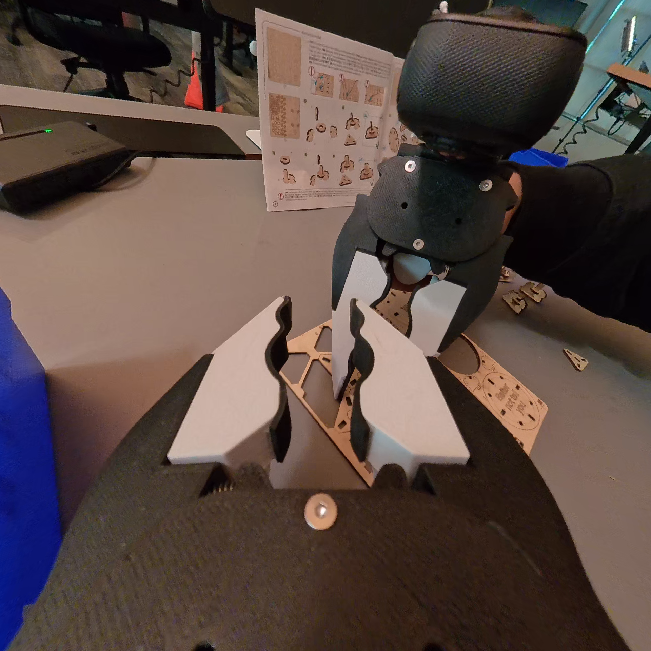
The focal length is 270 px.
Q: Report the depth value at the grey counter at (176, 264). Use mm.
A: Approximately 235 millimetres
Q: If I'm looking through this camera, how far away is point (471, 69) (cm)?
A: Approximately 6.9 centimetres
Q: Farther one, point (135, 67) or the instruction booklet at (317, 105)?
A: Point (135, 67)
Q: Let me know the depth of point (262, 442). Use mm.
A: Approximately 67 millimetres
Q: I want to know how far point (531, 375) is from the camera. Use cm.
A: Approximately 27.7 centimetres
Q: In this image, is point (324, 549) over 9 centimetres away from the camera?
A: No
